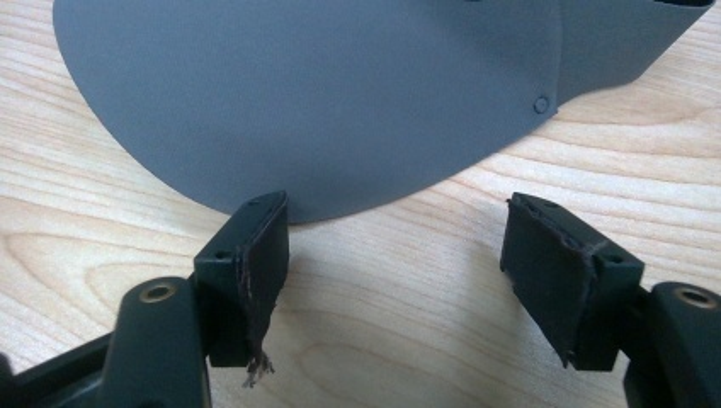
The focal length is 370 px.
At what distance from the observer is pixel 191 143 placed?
0.10 metres

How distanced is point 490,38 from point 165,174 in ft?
0.35

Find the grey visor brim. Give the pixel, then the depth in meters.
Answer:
[323,94], 0.110 meters

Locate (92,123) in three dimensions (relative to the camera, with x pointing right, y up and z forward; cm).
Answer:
(-9.9, 3.0, 13.5)

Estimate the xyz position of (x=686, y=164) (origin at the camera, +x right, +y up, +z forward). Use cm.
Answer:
(11.0, 1.3, 12.3)

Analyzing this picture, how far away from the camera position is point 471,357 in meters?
0.10

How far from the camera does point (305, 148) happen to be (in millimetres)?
109

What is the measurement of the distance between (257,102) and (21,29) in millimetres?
140

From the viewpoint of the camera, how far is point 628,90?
0.14 m

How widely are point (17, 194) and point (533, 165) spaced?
0.17 meters

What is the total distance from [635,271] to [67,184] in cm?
15.7

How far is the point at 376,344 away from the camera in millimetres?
97

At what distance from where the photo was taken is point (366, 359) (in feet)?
0.31

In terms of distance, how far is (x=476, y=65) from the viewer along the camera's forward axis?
0.12 m

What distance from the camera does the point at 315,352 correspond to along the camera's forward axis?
0.315ft
